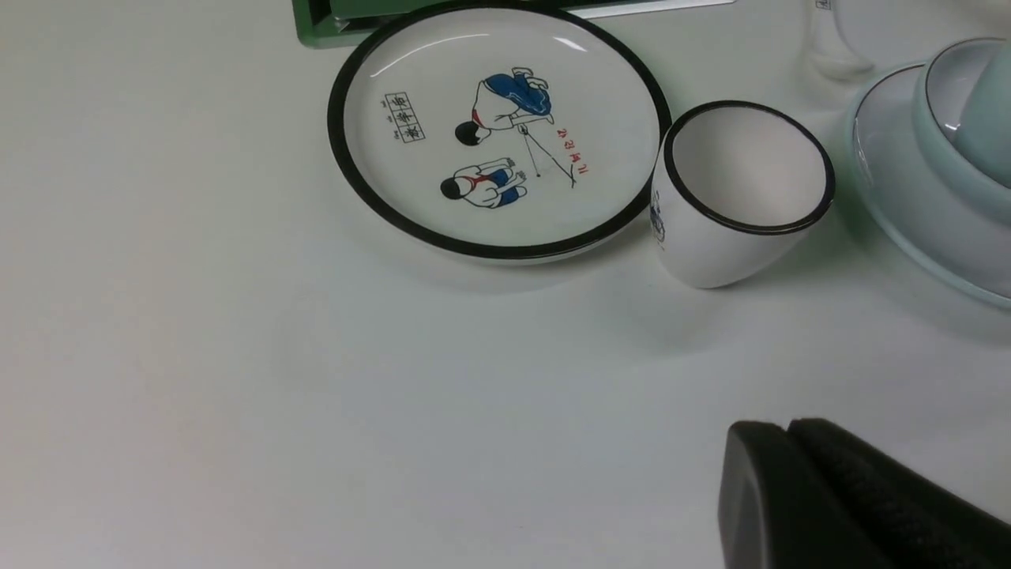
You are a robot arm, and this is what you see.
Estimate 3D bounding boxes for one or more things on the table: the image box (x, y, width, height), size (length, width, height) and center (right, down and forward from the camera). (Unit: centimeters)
white cup: [650, 100, 185, 188], [7.4, 7.4, 7.7], [10.6, -3.4, 35.2] cm

